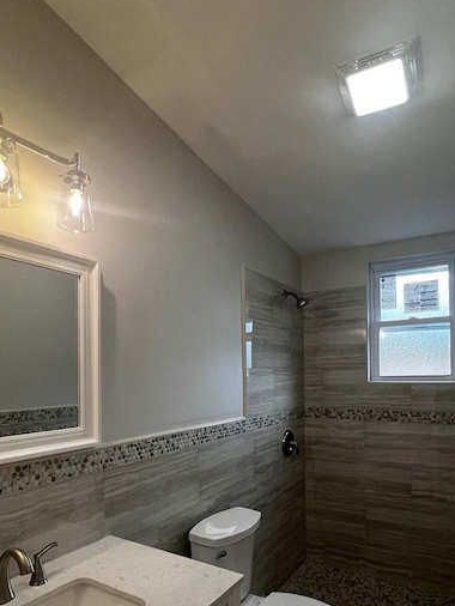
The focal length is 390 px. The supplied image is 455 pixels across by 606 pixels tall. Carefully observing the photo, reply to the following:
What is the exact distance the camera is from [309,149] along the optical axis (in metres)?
1.94

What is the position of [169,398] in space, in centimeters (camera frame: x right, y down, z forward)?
(-25, 41, 157)

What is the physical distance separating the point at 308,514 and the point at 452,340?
1599 millimetres

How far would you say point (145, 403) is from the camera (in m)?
1.45

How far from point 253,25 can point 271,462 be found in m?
2.06

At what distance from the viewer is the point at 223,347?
199cm

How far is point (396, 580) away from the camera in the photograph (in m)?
2.42

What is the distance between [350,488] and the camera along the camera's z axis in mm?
2703

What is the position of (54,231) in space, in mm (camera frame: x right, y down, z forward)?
(-535, -201, 1228)

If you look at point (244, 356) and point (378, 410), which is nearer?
point (244, 356)

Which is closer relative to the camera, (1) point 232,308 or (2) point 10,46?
(2) point 10,46

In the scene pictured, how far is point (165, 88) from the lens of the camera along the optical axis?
164 centimetres

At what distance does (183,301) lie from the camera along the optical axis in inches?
68.9

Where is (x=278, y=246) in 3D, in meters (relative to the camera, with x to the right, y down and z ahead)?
(0.33, -0.34, 2.81)

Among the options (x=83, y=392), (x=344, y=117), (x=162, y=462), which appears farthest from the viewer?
(x=344, y=117)

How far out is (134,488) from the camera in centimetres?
132

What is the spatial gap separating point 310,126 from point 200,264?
710 mm

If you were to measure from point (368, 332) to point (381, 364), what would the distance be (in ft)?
0.85

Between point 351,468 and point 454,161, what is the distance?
1971 mm

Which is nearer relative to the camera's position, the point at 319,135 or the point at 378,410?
the point at 319,135

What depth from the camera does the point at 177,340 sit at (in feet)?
5.49

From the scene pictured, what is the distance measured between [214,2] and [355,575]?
317 centimetres

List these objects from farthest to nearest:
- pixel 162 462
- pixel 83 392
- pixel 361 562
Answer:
1. pixel 361 562
2. pixel 162 462
3. pixel 83 392
